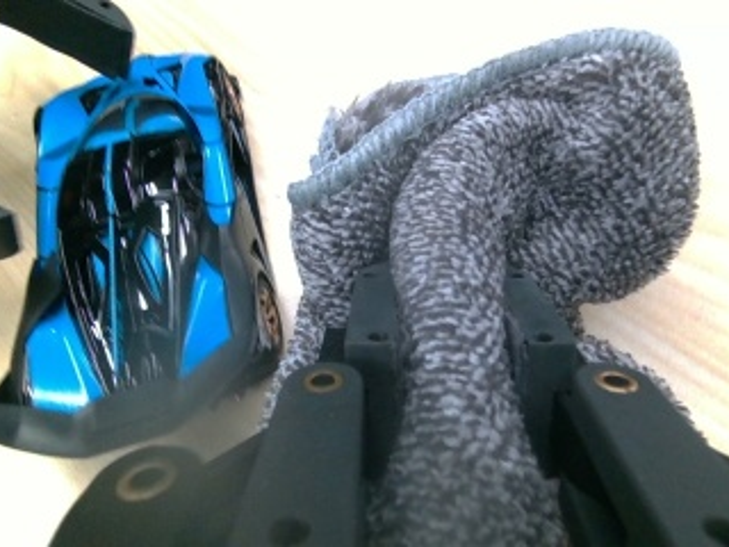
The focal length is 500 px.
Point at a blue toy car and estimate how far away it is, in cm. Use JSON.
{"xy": [149, 333], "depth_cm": 12.6}
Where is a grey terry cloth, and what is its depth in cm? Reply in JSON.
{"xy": [518, 165], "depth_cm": 8.6}
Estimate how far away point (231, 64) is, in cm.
21.1
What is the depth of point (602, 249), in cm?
8.9
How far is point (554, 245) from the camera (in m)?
0.09
